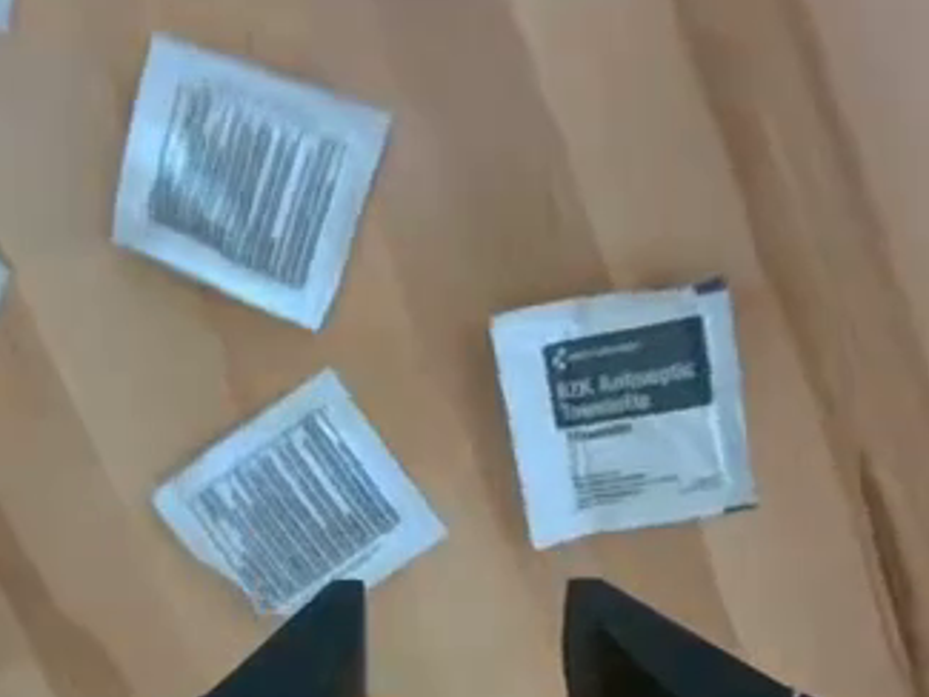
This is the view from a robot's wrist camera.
Before I do anything, I need to know how wide the printed packet is. Report lengths in centimeters. No need to be exact.
=> around 5 cm
Can you tell how far the printed packet is from the camera? Report lengths in centimeters. No need to be exact.
=> around 22 cm
